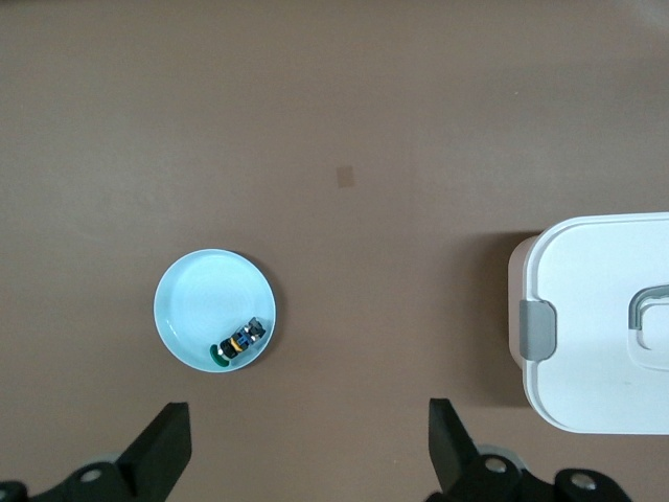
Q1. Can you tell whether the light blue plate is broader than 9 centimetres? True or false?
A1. True.

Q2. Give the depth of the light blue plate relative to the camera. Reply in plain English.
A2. The light blue plate has a depth from the camera of 61.2 centimetres.

